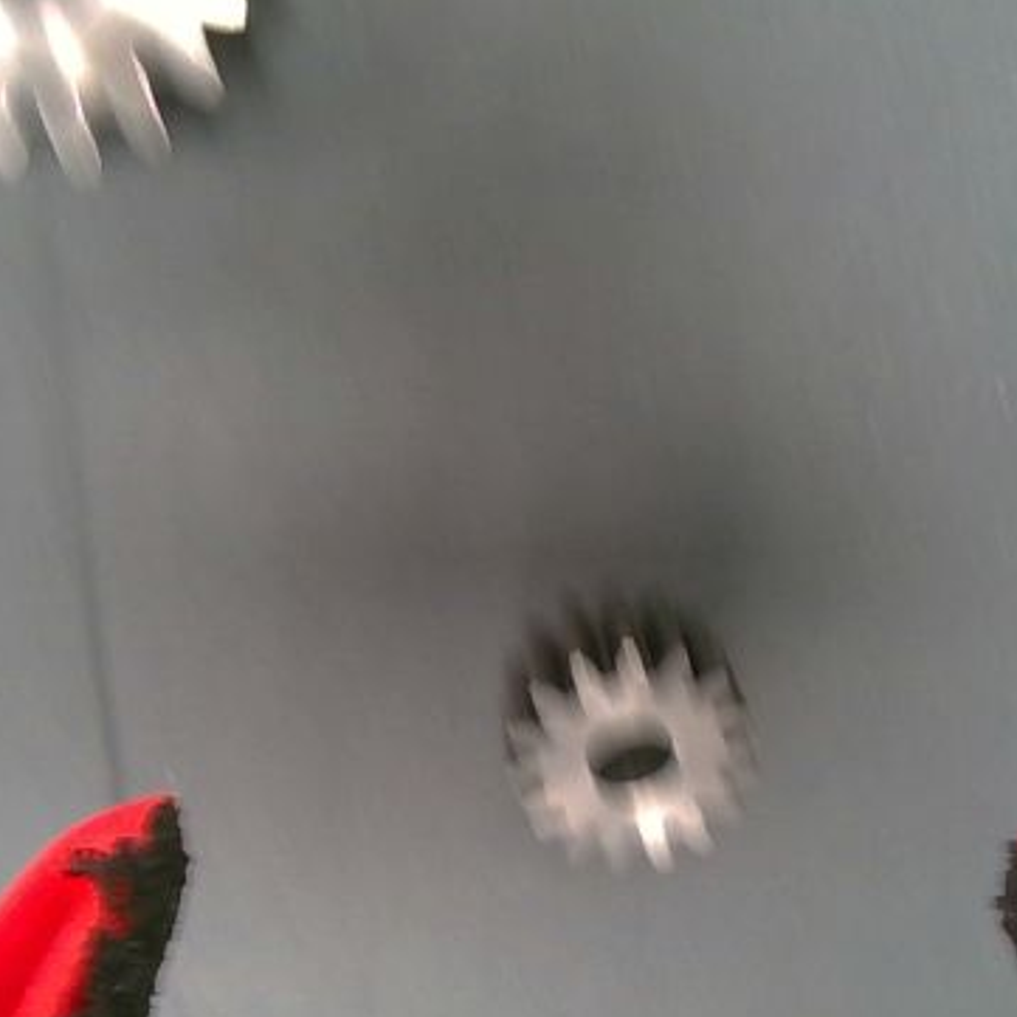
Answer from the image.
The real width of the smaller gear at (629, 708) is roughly 0.045 meters.
